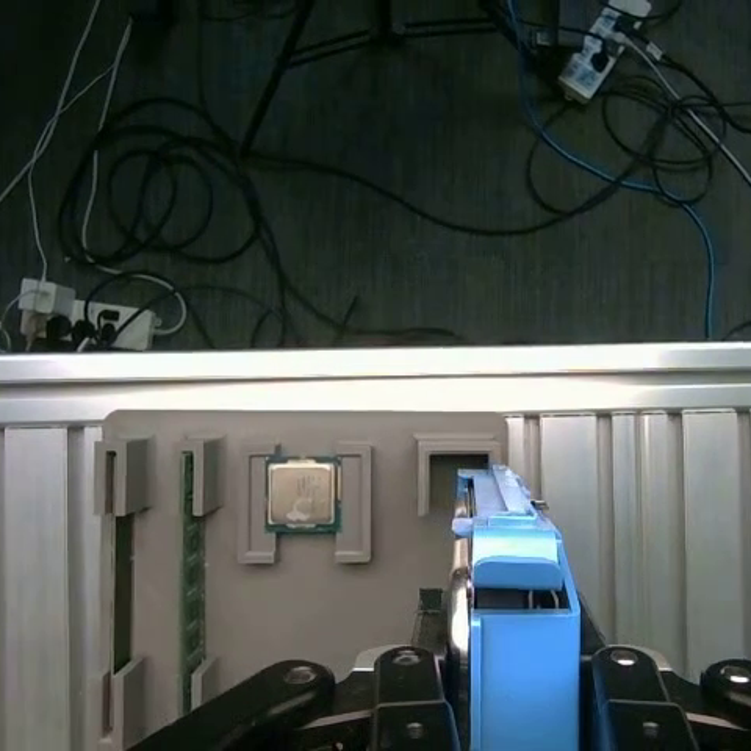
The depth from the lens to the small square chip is 0.30 metres.
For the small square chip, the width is 0.03 metres.
